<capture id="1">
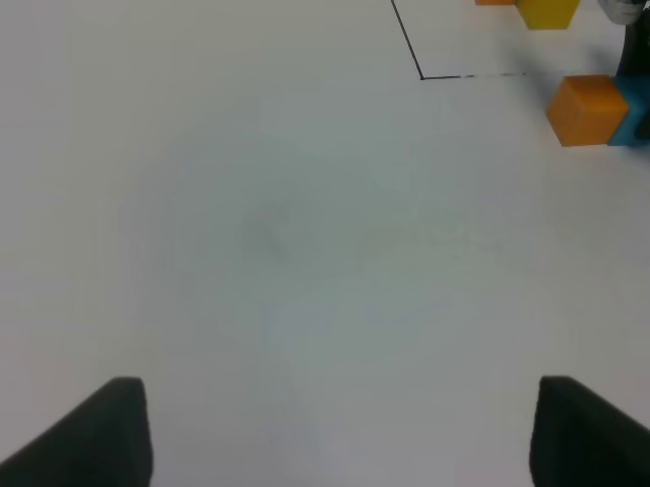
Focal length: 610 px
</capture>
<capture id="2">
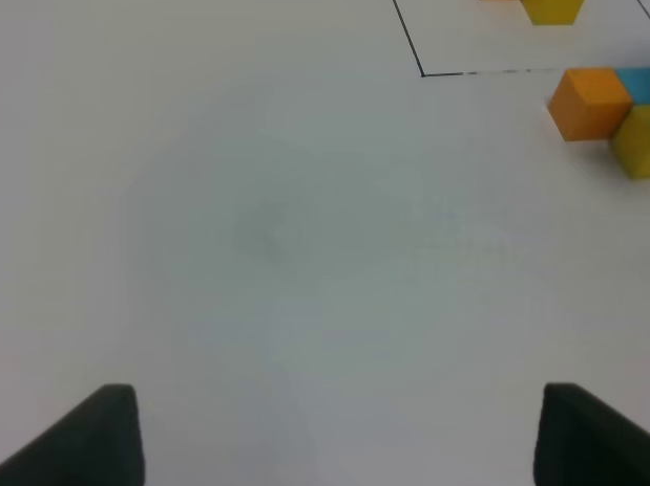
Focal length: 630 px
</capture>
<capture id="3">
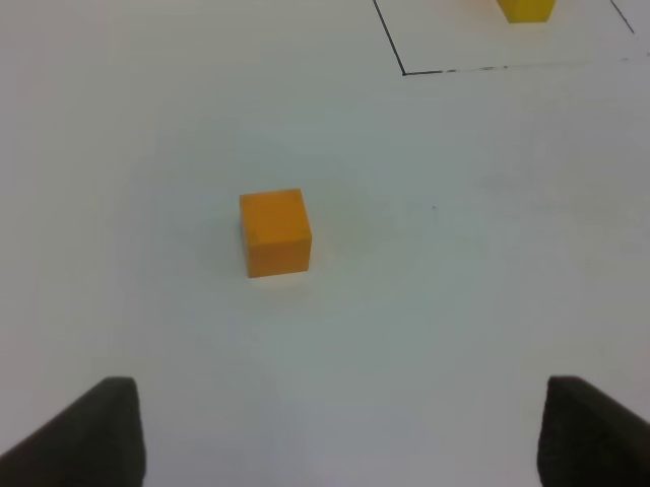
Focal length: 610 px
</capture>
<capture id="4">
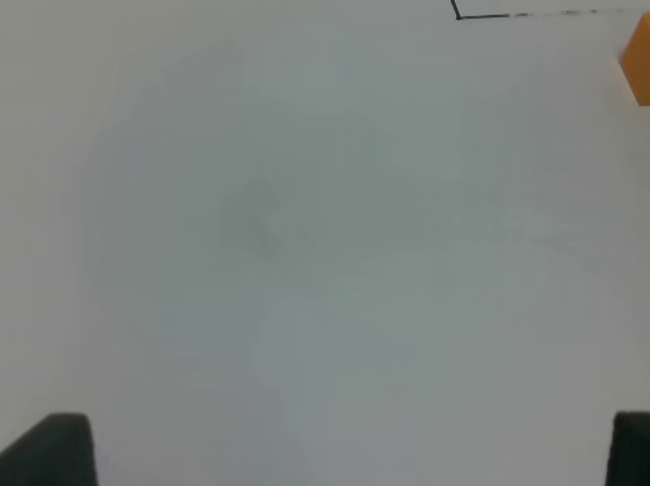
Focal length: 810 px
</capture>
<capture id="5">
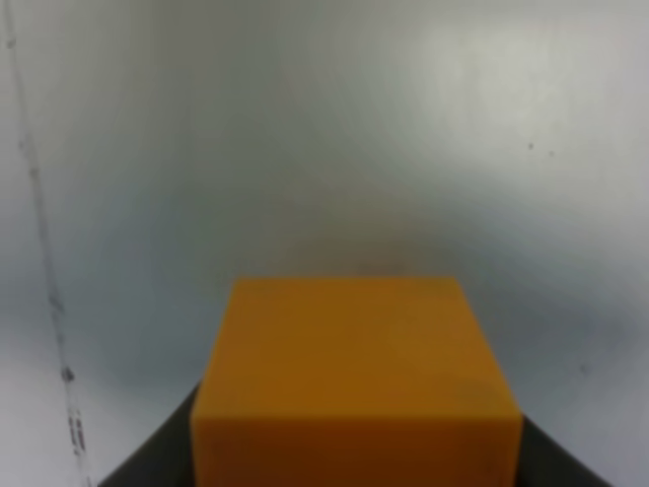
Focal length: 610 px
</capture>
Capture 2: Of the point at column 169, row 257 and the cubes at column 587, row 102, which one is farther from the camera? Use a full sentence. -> Of the cubes at column 587, row 102 and the point at column 169, row 257, the one farther from the camera is the cubes at column 587, row 102.
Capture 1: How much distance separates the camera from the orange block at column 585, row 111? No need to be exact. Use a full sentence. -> Looking through the camera, the orange block at column 585, row 111 is about 0.47 meters away.
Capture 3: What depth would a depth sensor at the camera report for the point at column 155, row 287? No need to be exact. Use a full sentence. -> The distance between the camera and the point at column 155, row 287 comes out to 0.38 meters.
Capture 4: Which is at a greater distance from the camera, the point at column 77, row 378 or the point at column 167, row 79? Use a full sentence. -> Comparing how far the point at column 77, row 378 and the point at column 167, row 79 are from the camera, the farther is the point at column 167, row 79.
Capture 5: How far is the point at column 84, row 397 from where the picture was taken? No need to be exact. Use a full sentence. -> By my estimate, the point at column 84, row 397 is 0.15 meters from the camera.
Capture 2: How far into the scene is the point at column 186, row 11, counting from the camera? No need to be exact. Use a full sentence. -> The distance between the camera and the point at column 186, row 11 comes out to 0.56 meters.
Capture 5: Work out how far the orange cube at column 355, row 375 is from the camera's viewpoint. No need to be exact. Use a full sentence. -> The distance between the camera and the orange cube at column 355, row 375 comes out to 0.08 meters.
